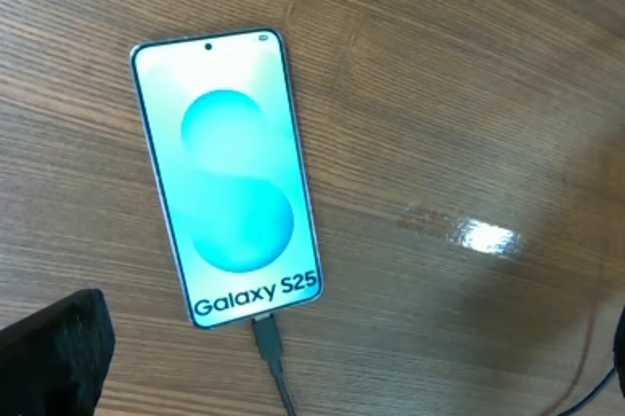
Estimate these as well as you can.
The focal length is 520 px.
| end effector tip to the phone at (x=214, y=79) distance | 18.0 centimetres |
